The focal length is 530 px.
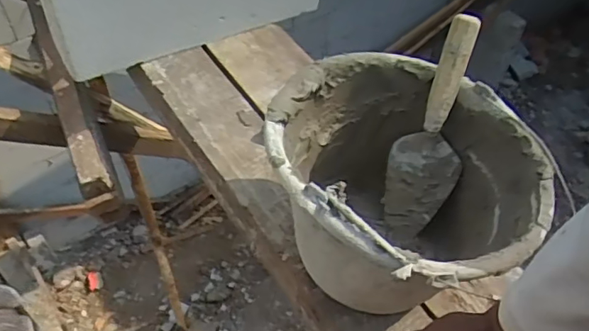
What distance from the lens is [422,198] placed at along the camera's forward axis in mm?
666

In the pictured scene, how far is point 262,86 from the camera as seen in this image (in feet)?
2.858

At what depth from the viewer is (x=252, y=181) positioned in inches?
29.44

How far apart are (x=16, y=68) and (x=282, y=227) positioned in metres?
0.850

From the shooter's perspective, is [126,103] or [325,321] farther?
[126,103]

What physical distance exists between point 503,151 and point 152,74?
1.840 ft

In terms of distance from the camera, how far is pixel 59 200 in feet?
8.703

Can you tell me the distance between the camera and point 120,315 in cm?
275.0

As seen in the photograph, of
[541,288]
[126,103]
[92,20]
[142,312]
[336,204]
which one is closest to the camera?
[541,288]

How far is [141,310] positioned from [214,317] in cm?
39.7

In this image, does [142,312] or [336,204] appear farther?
[142,312]

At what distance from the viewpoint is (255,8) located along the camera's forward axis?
0.931 m

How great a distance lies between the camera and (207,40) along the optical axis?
92.4cm

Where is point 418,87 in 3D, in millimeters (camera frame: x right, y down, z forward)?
(149, -94, 638)

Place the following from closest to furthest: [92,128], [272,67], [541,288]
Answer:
[541,288] → [272,67] → [92,128]

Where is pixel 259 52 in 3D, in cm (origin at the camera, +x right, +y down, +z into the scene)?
(-6.1, -19.5, 92.2)

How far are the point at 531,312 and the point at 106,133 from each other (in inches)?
43.95

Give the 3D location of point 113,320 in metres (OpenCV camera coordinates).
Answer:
(-0.931, 0.798, 2.730)

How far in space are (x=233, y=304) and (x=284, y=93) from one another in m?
2.293

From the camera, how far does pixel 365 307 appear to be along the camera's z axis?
0.631m

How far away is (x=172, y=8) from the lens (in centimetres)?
85.3

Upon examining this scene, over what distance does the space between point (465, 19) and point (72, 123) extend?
72.3 cm

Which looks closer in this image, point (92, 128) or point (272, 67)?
point (272, 67)
